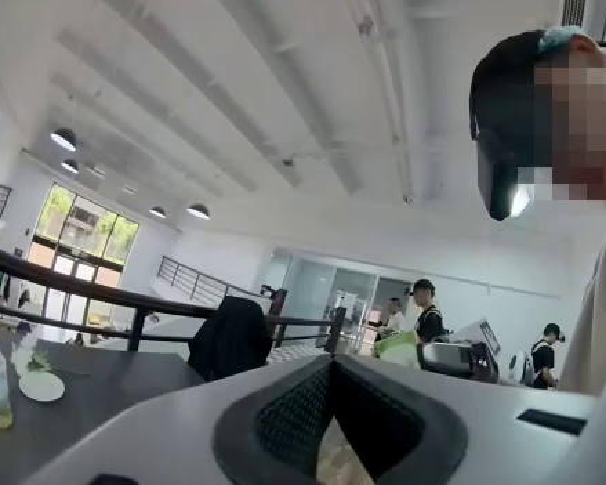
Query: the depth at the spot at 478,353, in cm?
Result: Around 18.3 cm
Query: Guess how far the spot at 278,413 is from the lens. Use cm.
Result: Around 6.3 cm
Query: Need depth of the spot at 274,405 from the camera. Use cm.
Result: Around 6.2 cm
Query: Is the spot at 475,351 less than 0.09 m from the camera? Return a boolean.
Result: False
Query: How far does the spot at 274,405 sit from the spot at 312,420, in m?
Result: Around 0.037 m
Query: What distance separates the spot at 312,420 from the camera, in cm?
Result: Around 8.2 cm
